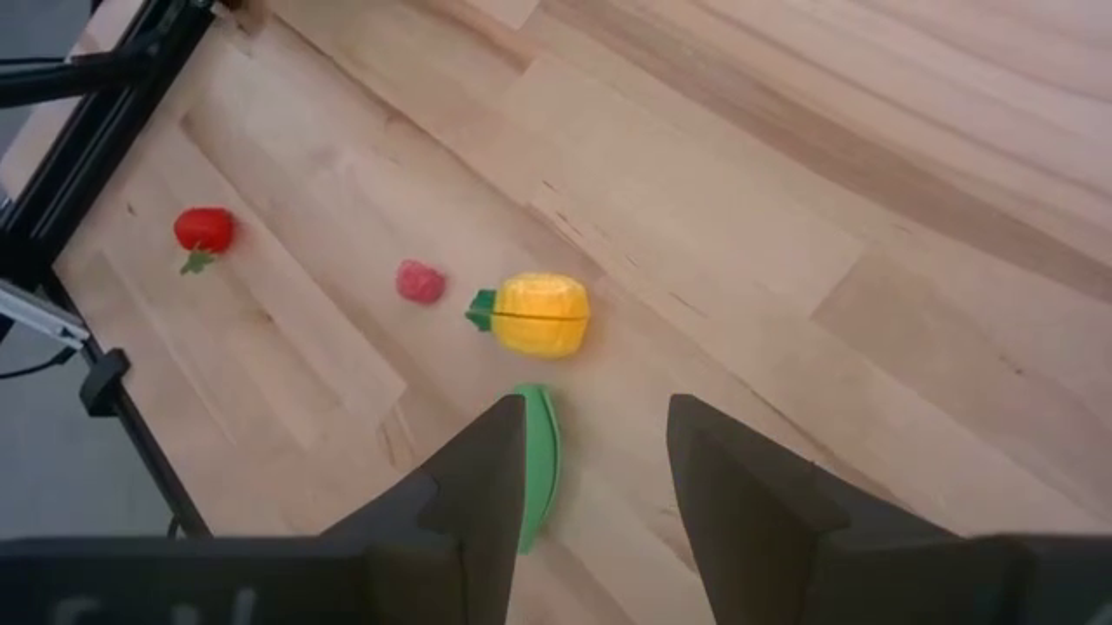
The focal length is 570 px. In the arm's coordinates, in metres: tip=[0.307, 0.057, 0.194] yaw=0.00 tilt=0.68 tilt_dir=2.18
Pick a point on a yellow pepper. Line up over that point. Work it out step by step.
Yellow pepper: pixel (534, 313)
Spot straight below the gripper: (738, 415)
Error right in the picture ~ -0.096 m
Error up in the picture ~ 0.054 m
Picture right, in the arm's axes = (cos(yaw), sin(yaw)) = (cos(0.00), sin(0.00)) = (1.000, 0.000)
Picture up, in the arm's axes = (-sin(yaw), cos(yaw)) = (0.000, 1.000)
Move = error right * picture right + error up * picture up = -0.096 * (1.000, 0.000) + 0.054 * (0.000, 1.000) = (-0.096, 0.054) m
New position = tip + move = (0.307, 0.057) + (-0.096, 0.054) = (0.211, 0.111) m
Distance to move = sqrt((-0.096)**2 + 0.054**2) = 0.110 m
Lined up already (within 0.02 m)? 0.110 >= 0.02, so no
